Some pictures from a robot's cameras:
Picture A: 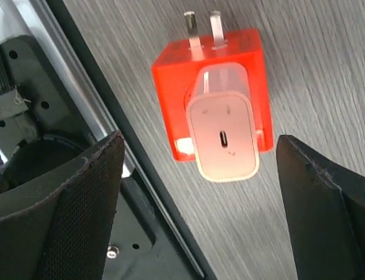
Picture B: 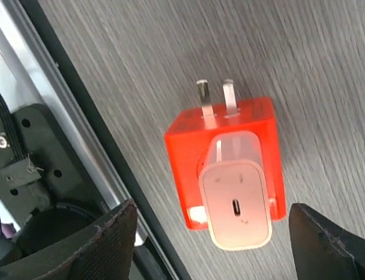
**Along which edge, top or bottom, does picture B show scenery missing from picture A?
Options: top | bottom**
top

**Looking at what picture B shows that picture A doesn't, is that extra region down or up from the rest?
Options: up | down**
up

